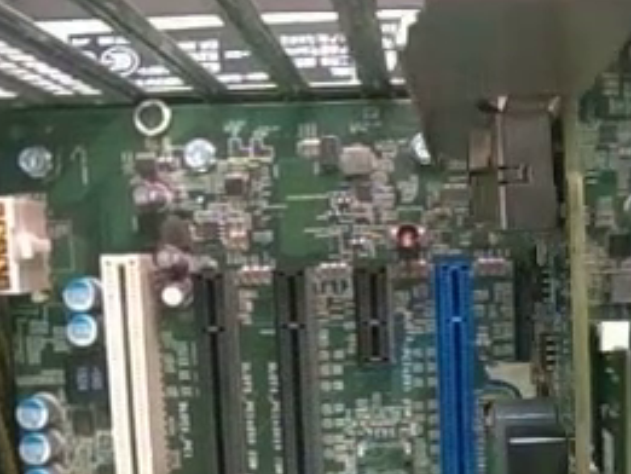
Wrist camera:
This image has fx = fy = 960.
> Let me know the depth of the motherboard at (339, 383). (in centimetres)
It's roughly 24.9 centimetres from the lens.
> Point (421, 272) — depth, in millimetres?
The camera is 248 millimetres from point (421, 272).
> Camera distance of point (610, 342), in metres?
The depth is 0.223 metres.
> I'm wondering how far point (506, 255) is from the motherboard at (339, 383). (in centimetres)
I get 5.5 centimetres.
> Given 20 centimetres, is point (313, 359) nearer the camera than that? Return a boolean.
false
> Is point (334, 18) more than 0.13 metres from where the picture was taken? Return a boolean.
true
